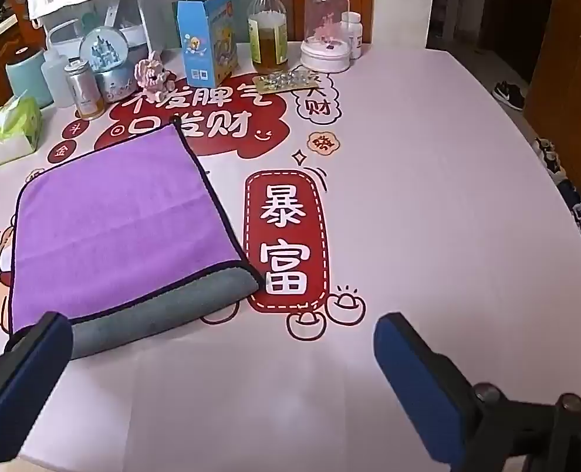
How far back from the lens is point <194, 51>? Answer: Somewhere near 57.2cm.
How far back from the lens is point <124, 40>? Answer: Somewhere near 54.9cm.
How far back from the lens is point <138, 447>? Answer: Somewhere near 26.6cm.
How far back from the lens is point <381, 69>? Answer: Somewhere near 70.1cm.
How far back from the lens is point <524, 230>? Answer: Somewhere near 43.8cm.
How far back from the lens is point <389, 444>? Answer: Somewhere near 28.3cm.
